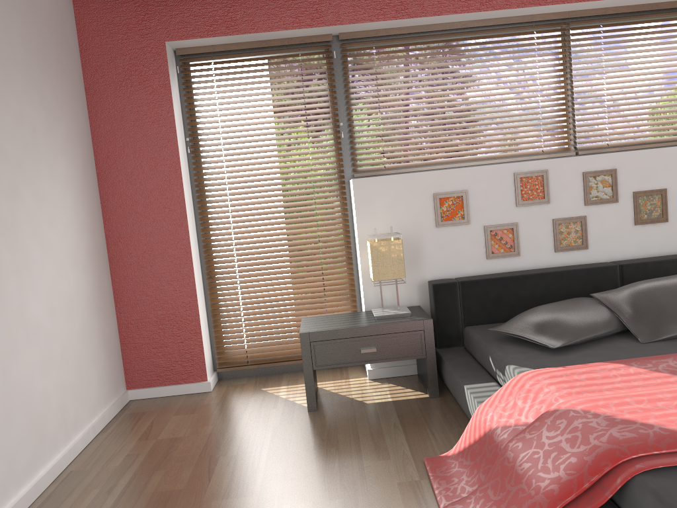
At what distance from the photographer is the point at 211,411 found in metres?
3.25

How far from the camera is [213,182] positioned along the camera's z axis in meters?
3.74

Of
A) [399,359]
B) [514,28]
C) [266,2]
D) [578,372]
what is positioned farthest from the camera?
[514,28]

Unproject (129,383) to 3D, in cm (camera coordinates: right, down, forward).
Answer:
(-128, 79, 359)

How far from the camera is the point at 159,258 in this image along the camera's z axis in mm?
3531

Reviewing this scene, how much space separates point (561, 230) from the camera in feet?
11.4

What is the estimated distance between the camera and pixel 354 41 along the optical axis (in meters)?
3.65

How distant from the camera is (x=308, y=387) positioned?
3.07 metres

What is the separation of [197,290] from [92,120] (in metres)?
1.17

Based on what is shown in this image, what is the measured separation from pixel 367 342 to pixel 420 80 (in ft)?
5.68

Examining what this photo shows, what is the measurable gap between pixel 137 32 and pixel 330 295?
195 cm

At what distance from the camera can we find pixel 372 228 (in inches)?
136

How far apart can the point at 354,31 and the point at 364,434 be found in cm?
237

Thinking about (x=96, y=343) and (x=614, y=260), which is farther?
(x=614, y=260)

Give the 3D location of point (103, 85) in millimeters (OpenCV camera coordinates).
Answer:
(-1374, -984, 3428)

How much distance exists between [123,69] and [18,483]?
227 cm

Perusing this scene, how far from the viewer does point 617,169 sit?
3.47m

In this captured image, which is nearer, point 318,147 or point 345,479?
point 345,479

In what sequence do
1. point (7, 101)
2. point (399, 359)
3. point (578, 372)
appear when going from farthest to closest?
point (399, 359) > point (7, 101) > point (578, 372)

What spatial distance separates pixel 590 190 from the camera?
3469mm

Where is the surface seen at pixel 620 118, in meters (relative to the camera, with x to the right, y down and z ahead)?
(1.82, -0.87, 3.78)

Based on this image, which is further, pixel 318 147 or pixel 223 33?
pixel 318 147

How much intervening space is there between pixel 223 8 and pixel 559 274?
247 cm
